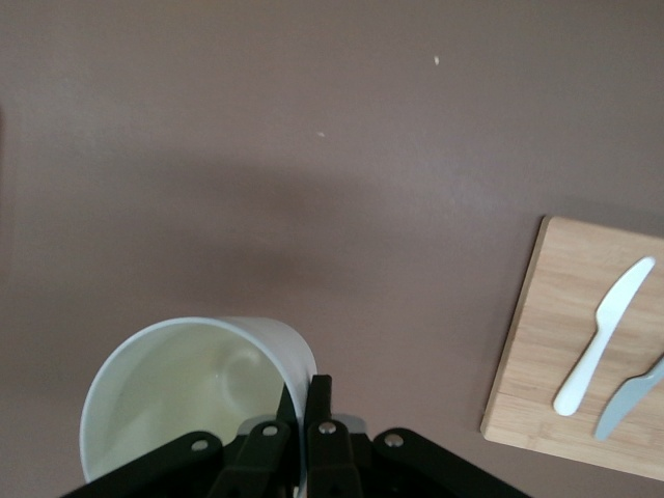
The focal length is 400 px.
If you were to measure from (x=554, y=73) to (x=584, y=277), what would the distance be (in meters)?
0.19

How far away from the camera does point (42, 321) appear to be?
17.13 inches

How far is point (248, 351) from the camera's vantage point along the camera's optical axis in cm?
21.2

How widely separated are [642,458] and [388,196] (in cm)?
36.7

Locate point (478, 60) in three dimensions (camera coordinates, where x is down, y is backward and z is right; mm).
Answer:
(-174, -366, 132)

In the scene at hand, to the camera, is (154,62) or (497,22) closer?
(497,22)

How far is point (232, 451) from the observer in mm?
114

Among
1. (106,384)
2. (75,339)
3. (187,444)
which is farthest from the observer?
(75,339)

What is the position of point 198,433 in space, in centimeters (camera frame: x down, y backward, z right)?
(5.1, -11.2, -3.8)

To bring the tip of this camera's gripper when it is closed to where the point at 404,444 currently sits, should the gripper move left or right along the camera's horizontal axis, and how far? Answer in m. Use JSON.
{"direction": "right", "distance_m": 0.029}

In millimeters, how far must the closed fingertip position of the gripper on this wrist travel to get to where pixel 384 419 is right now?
295

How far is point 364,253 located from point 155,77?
0.27 m

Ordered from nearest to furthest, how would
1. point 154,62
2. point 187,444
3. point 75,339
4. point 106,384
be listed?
point 187,444
point 106,384
point 154,62
point 75,339

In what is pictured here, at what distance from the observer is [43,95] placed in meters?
0.40

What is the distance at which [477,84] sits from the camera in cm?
36.9

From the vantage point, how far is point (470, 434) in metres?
0.42

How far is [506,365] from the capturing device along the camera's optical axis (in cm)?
39.6

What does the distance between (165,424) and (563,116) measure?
39.9 centimetres

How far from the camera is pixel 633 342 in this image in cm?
38.2

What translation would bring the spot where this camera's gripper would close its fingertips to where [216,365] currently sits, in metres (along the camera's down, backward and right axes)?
(0.000, -0.044, -0.051)

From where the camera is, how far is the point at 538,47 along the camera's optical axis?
0.36 metres

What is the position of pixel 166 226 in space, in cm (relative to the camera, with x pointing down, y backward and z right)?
(-2.5, -40.9, -17.2)

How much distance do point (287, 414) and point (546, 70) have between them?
1.250 ft

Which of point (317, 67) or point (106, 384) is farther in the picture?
point (317, 67)

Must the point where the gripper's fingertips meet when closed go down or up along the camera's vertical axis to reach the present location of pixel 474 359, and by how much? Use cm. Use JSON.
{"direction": "down", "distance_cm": 5.2}

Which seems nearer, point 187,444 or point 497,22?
point 187,444

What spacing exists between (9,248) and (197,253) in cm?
20.7
